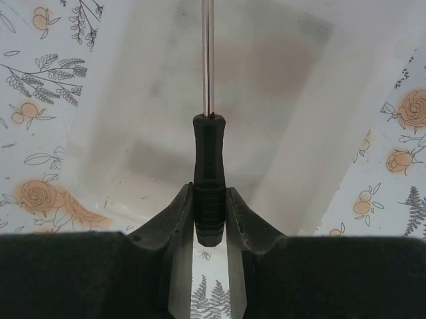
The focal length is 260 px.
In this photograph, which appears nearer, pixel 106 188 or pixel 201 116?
pixel 201 116

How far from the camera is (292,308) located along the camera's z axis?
0.035 metres

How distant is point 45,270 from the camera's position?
0.031 metres

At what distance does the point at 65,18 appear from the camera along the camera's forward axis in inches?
6.75

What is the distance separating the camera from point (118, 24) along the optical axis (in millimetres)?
172

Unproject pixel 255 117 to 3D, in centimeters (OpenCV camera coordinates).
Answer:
(2.9, -2.9, 18.6)

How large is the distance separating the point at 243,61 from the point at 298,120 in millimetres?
56

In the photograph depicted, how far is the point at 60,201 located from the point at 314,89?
0.687ft

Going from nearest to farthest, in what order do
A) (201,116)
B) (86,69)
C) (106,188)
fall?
(201,116) → (86,69) → (106,188)

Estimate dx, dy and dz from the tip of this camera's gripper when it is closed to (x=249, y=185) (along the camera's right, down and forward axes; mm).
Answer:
(29, 2, 51)

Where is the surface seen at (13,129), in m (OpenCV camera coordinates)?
(-0.148, -0.022, 0.191)

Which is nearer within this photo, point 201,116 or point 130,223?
point 201,116

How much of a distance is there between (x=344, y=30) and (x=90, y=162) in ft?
0.662

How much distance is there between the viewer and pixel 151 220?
0.093 meters

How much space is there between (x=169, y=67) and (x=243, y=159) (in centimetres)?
8.3

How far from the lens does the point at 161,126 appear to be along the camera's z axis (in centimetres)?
18.9

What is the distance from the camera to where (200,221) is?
137 mm

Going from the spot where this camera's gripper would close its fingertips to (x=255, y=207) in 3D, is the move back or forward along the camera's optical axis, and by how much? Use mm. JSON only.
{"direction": "forward", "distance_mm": 56}

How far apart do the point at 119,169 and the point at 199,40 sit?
0.110m

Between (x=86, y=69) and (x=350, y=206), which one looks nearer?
(x=86, y=69)

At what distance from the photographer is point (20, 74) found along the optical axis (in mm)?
181

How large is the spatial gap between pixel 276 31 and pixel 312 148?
85mm

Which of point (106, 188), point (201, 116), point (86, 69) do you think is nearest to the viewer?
point (201, 116)

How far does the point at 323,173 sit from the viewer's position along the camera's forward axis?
0.651 feet

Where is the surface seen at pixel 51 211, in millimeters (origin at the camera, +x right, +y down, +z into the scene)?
(-131, 43, 208)

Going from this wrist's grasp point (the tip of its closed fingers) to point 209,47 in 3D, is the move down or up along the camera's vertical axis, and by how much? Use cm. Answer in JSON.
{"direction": "up", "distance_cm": 7.0}

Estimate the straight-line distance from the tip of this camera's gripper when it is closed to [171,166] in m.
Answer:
0.058
